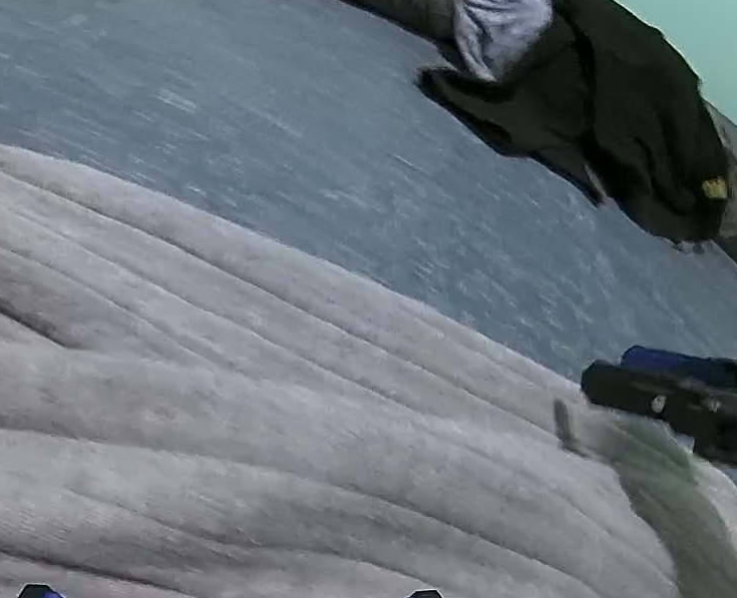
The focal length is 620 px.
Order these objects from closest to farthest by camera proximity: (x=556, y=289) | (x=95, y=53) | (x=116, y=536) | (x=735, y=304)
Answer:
1. (x=116, y=536)
2. (x=95, y=53)
3. (x=556, y=289)
4. (x=735, y=304)

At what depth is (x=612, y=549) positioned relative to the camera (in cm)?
21.5

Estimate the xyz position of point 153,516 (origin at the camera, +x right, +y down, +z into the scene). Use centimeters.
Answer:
(-4.9, 5.0, 13.0)

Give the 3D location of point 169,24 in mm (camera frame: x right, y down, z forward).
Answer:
(-130, -206, 403)

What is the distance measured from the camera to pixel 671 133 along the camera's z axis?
2.419 feet

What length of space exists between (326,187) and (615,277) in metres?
0.29

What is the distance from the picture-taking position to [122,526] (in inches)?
4.91

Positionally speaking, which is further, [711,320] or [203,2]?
[711,320]

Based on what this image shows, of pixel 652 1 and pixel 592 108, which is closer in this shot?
pixel 592 108

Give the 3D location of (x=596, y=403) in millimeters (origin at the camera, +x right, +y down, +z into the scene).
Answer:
(108, 43, 273)

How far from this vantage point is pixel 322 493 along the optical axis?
0.16 meters

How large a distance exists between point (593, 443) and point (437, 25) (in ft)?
1.88

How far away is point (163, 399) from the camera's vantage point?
5.95 inches

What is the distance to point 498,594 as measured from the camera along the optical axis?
7.05 inches

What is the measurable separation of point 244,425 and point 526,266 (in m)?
0.28

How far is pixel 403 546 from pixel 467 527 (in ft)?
0.08

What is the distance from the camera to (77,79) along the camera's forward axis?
293mm

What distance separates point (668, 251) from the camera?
70.4 cm

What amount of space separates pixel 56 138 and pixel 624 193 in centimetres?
65.1

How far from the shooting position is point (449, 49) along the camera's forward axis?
2.322 feet

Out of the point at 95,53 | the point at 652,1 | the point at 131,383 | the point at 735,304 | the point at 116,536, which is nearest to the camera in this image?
the point at 116,536

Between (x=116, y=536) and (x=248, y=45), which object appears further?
(x=248, y=45)

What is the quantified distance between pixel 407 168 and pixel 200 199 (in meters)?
0.17
